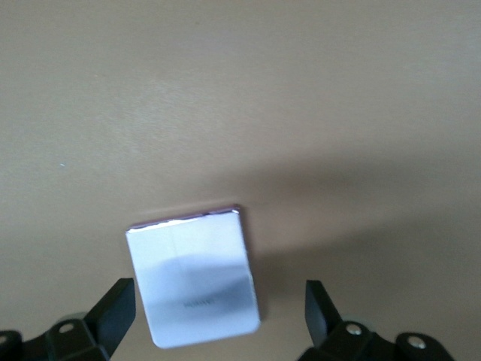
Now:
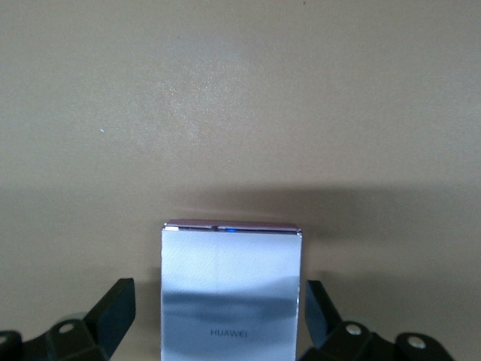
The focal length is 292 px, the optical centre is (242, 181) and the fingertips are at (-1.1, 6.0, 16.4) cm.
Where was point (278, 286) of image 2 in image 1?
[229, 257]
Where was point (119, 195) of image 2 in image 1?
[90, 213]
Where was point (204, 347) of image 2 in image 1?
[183, 319]
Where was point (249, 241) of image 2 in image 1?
[196, 226]
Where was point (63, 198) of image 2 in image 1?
[45, 226]
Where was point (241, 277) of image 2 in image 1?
[197, 257]
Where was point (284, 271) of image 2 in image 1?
[230, 244]
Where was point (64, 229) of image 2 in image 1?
[52, 252]
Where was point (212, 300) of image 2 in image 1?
[178, 280]
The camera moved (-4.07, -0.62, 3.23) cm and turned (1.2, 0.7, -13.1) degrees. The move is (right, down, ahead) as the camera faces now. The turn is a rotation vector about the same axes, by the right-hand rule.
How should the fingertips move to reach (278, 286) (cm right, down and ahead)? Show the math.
In image 1: (229, 257)
Lens distortion: small
Without the rotation = (229, 257) rotated by (-1.2, -0.7, 13.1) degrees = (208, 258)
Parallax in x = 208 − 278 = -70 px
Pixels from centre = 208 − 242 = -34 px
Depth = (focal length × move right − pixels from centre × move ahead) ÷ parallax = (292 × (-4.07) − (-34) × 3.23) ÷ (-70) = (-1188.44 − (-109.82)) ÷ (-70) = -1078.62 ÷ (-70) = 15.4 cm
Right of the camera = (x − centre x) × depth ÷ focal length = (278 − 242) × 15.4 ÷ 292 = 1.9 cm
Down from the camera = (y − centre y) × depth ÷ focal length = (286 − 181) × 15.4 ÷ 292 = 5.5 cm
Offset = (right, down, depth) − fingertips = (1.9, 5.5, 15.4) − (-1.1, 6.0, 16.4) = (3.0, -0.5, -1.0) cm
Is that point where the fingertips would close? maybe
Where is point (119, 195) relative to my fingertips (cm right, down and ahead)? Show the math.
In image 1: (90, 213)
Lens distortion: small
Without the rotation = (90, 213) rotated by (-1.2, -0.7, 13.1) degrees = (81, 183)
Parallax in x = 81 − 119 = -38 px
Pixels from centre = 81 − 242 = -161 px
Depth = (focal length × move right − pixels from centre × move ahead) ÷ parallax = (292 × (-4.07) − (-161) × 3.23) ÷ (-38) = (-1188.44 − (-520.03)) ÷ (-38) = -668.41 ÷ (-38) = 17.6 cm
Right of the camera = (x − centre x) × depth ÷ focal length = (119 − 242) × 17.6 ÷ 292 = -7.4 cm
Down from the camera = (y − centre y) × depth ÷ focal length = (195 − 181) × 17.6 ÷ 292 = 0.8 cm
Offset = (right, down, depth) − fingertips = (-7.4, 0.8, 17.6) − (-1.1, 6.0, 16.4) = (-6.3, -5.2, 1.2) cm
Is that point where the fingertips would close? no
